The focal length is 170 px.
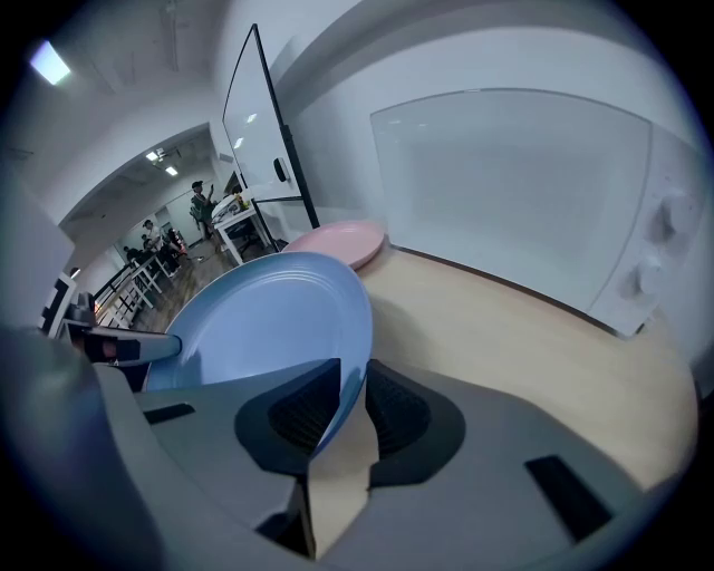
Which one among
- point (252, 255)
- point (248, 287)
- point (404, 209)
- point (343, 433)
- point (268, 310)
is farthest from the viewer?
point (252, 255)

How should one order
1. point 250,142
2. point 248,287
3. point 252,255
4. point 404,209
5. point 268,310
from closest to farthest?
point 268,310
point 248,287
point 404,209
point 250,142
point 252,255

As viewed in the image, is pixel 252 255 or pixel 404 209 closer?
pixel 404 209

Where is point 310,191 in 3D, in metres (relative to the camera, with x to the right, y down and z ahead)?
(-0.334, -0.684, 1.197)

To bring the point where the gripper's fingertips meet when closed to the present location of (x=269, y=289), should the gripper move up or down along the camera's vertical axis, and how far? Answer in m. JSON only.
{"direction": "up", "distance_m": 0.040}

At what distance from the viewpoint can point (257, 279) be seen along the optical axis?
0.692 ft

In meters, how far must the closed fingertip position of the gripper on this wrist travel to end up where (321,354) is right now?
0.042

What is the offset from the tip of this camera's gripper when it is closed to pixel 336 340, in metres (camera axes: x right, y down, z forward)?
(-0.008, 0.000, 0.034)

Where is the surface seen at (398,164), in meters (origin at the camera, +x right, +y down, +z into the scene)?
(0.070, -0.181, 0.230)

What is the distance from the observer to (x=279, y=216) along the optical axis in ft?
6.714

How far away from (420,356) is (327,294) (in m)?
0.125

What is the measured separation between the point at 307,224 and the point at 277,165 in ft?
2.986

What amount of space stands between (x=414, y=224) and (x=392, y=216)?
4.9 centimetres

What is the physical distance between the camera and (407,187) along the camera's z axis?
244 mm

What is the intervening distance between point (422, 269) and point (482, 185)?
0.540ft

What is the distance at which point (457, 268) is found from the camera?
0.268 meters

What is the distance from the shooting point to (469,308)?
0.206 meters

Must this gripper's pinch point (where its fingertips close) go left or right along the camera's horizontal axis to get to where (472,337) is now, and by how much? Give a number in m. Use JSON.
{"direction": "right", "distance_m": 0.151}

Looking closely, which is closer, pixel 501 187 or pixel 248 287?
pixel 501 187

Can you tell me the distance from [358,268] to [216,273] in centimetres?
315.9

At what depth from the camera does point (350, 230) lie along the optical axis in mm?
445

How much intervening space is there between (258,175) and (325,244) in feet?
3.404

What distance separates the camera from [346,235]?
17.28 inches

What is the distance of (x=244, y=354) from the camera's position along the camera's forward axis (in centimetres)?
15.5

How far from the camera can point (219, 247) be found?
3152 mm

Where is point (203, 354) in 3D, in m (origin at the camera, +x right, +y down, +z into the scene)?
(-0.184, 0.091, 0.155)

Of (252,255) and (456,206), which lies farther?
(252,255)
